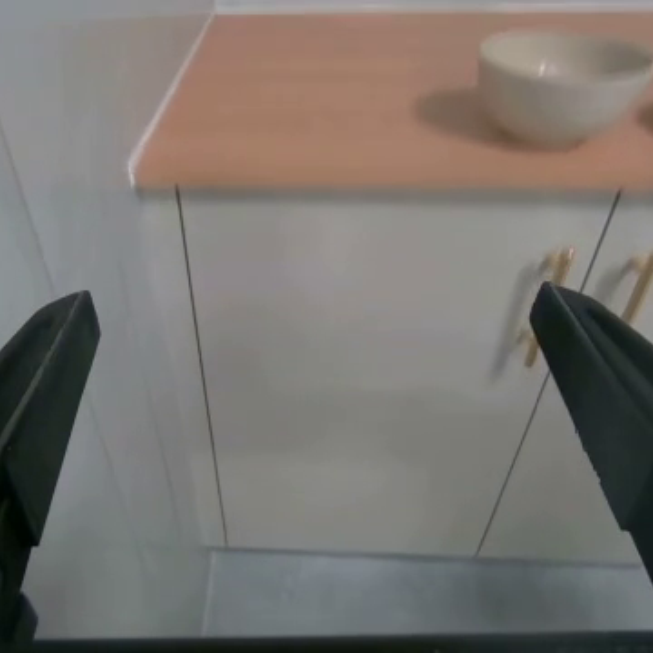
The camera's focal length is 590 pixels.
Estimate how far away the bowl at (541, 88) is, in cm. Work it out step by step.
Real span ≈ 12.2 cm
Edges: (479, 85), (638, 95)
Span in the image = √((638 - 479)² + (95 - 85)²) = 159 px
Depth = focal length × real span / span in the image = 590 × 12.2 / 159 = 45.3 cm
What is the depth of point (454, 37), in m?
0.817
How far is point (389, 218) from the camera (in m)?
0.525
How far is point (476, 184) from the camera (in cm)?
48.2
